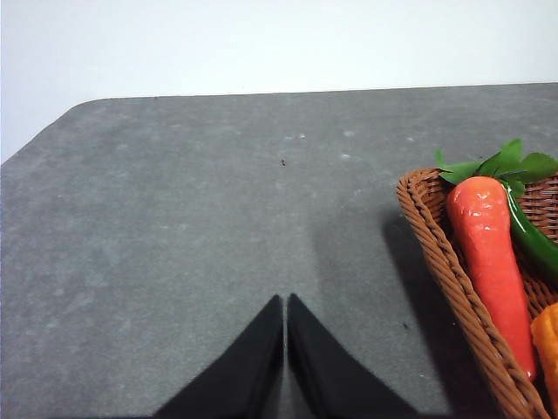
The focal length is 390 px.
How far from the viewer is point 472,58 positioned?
2.333 feet

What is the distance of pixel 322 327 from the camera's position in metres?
0.103

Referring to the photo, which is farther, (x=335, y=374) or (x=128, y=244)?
(x=128, y=244)

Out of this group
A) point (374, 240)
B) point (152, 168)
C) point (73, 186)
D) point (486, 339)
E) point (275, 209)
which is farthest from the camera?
point (152, 168)

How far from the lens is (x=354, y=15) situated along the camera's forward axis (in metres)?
0.663

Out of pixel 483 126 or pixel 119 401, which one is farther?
pixel 483 126

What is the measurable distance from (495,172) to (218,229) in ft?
0.782

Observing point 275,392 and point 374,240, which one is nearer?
point 275,392

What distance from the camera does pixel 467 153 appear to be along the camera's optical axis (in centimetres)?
49.8

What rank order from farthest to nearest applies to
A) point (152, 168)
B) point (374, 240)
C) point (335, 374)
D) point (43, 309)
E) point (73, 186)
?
point (152, 168)
point (73, 186)
point (374, 240)
point (43, 309)
point (335, 374)

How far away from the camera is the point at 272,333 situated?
99 millimetres

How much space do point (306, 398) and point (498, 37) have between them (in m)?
0.785

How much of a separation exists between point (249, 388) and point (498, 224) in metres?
0.241

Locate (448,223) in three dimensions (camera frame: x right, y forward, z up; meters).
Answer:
(0.121, 0.303, -0.011)

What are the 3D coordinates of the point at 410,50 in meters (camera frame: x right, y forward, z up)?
(0.210, 0.699, 0.278)

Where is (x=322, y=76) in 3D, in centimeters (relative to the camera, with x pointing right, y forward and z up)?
(5.7, 71.5, 23.9)

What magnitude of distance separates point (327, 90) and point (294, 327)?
26.71 inches

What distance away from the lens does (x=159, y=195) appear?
1.399 feet

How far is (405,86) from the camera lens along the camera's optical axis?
2.415 ft

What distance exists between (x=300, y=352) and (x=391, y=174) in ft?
1.282

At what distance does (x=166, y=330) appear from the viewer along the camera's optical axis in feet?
0.894

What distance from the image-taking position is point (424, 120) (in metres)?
0.599

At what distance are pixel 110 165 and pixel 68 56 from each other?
0.320 metres
